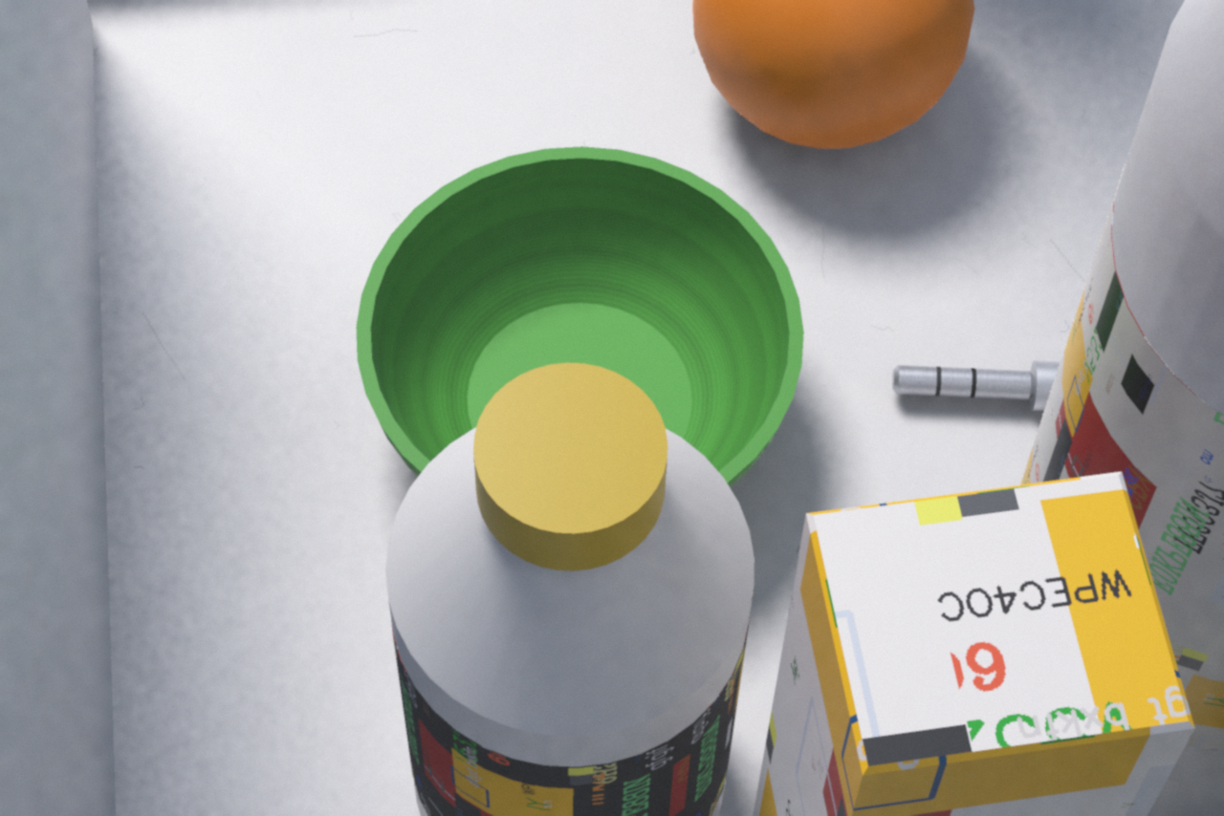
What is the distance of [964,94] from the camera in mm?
600

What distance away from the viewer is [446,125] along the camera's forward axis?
23.36 inches

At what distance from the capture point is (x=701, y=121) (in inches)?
23.43

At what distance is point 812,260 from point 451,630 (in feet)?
0.61

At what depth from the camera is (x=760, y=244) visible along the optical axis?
540 millimetres

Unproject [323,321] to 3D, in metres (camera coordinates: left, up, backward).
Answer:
(0.063, 0.019, -0.567)

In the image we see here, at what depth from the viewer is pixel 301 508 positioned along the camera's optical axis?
544 millimetres

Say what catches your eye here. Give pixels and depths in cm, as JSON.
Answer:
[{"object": "bowl", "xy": [581, 293], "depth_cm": 56.5}]

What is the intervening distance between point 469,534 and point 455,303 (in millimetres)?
150

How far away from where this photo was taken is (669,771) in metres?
0.45

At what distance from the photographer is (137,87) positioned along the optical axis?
59.7 centimetres

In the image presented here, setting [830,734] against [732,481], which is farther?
[732,481]

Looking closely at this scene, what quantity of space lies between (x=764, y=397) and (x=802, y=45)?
0.08 m

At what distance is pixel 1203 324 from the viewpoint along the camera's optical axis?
0.38 metres

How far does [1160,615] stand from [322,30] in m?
0.32

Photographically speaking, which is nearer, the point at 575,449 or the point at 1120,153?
the point at 575,449

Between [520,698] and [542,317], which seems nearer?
[520,698]

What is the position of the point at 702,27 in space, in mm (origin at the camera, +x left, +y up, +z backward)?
(-20, 83, -567)
